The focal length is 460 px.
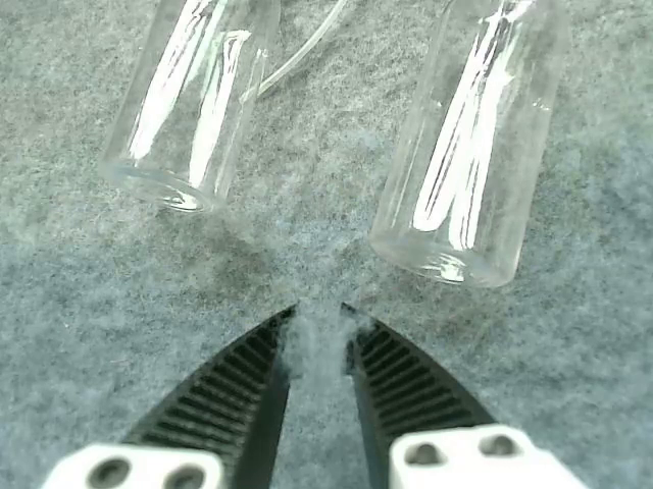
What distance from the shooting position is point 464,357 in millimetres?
146

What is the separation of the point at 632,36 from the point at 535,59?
3.6cm

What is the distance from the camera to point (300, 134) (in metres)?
0.18

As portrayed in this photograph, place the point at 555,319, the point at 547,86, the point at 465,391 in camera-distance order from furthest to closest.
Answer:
1. the point at 547,86
2. the point at 555,319
3. the point at 465,391

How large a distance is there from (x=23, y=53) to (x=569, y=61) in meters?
0.23

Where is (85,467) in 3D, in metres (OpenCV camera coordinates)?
(-0.038, 0.035, 0.072)

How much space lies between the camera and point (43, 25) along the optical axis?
21.4 cm

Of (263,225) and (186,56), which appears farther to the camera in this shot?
(263,225)

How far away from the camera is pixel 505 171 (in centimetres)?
16.0

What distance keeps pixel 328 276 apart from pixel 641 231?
102 mm

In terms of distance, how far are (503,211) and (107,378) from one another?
0.15m

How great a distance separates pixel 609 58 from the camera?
0.544ft

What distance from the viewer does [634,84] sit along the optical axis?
0.530 ft

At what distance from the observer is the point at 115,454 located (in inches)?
2.95

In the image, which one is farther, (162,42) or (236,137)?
(236,137)

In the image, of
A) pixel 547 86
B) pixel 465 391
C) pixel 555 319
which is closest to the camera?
pixel 465 391

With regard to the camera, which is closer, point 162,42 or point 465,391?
point 465,391

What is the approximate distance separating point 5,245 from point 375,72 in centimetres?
16.2

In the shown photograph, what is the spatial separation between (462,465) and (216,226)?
0.12 metres

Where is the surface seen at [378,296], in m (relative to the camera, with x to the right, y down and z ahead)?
(0.017, 0.018, 0.155)

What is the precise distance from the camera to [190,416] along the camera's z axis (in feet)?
0.30

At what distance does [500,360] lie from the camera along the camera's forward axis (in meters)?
0.14

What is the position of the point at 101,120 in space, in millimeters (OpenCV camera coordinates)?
(-94, -52, 193)
